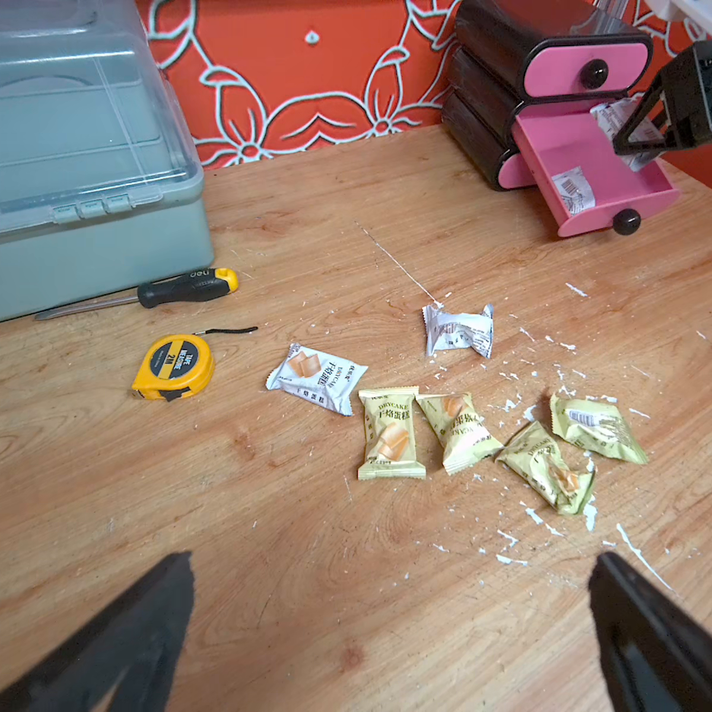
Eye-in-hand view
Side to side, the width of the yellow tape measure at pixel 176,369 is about 0.060 metres.
